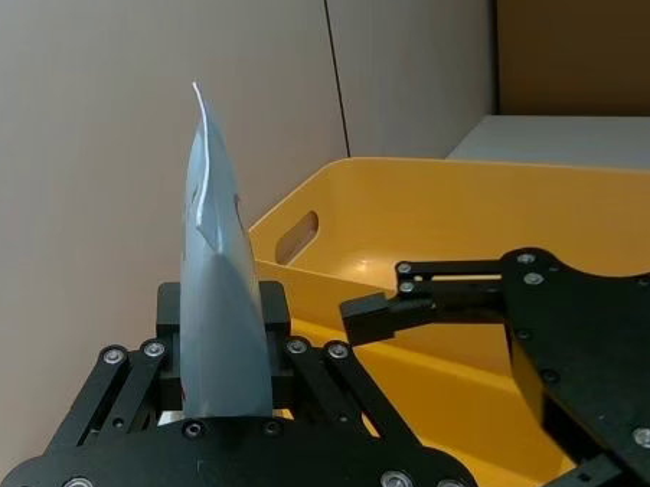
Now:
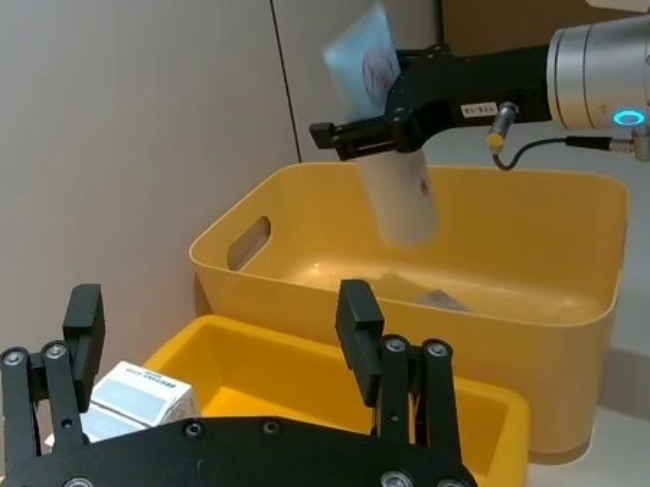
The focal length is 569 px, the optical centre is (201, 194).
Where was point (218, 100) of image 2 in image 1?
[268, 92]
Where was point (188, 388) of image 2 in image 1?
hidden
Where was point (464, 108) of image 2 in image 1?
moved
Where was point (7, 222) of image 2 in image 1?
[62, 213]
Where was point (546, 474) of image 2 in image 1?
out of view
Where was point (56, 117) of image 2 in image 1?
[110, 109]
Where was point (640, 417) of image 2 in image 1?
out of view
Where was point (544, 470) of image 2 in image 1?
hidden
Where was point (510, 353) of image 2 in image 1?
hidden
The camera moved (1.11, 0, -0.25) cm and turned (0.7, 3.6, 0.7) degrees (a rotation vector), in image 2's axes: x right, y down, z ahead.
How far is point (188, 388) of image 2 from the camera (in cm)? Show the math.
Same point in image 1: hidden, so can't triangulate
Depth ≈ 34.4 cm
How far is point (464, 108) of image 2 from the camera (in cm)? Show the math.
Same point in image 1: it moved, so can't triangulate
Depth ≈ 34.3 cm
